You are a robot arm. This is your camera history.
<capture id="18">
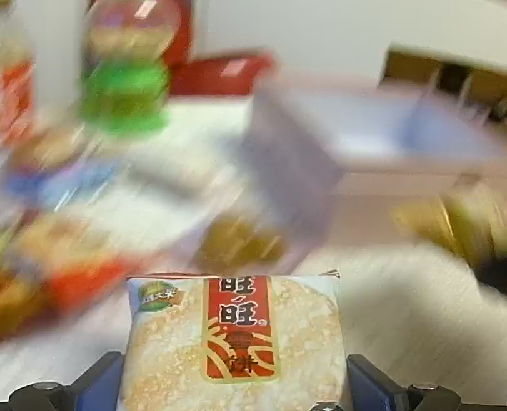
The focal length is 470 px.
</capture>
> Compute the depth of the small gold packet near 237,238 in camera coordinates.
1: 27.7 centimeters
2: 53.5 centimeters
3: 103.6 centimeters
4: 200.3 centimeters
1
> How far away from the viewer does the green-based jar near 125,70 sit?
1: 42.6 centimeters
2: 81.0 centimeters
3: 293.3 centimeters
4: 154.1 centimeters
1
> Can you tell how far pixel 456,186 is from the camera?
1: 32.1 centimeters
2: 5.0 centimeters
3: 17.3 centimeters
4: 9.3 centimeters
1
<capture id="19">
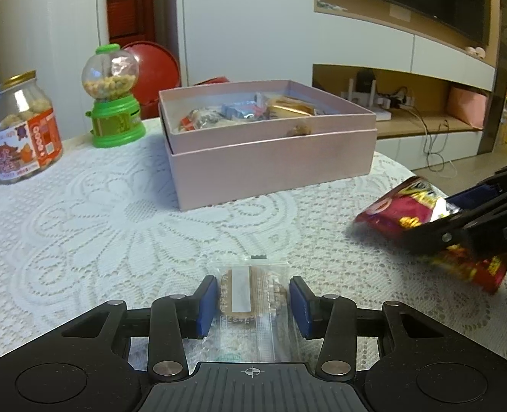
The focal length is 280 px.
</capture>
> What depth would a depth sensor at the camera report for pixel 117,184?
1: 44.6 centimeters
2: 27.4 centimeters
2
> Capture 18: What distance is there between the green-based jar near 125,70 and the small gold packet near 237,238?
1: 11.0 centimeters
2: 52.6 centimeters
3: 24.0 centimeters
3
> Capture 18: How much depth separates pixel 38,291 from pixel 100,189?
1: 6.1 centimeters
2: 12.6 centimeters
2
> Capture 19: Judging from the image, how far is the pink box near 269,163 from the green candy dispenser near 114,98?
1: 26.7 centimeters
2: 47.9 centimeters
1
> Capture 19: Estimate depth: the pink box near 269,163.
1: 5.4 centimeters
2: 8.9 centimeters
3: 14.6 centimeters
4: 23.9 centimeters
4
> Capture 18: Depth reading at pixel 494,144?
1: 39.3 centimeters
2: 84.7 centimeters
1
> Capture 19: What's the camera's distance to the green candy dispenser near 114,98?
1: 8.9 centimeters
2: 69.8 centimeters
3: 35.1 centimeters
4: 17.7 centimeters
3
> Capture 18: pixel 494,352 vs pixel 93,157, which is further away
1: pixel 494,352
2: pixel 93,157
2
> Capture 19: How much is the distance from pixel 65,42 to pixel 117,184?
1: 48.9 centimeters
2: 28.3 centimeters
1
